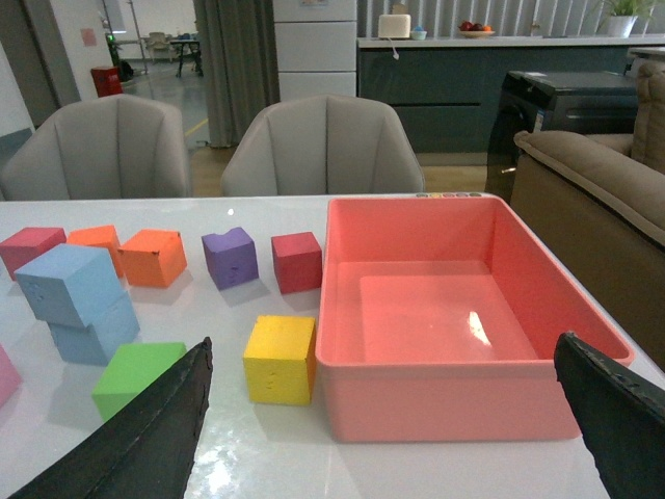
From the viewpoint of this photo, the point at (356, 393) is 33.6 cm away.
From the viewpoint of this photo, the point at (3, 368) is 41.8 cm away.
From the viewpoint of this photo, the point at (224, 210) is 82.8 cm away.
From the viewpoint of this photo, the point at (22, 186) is 99.7 cm away.
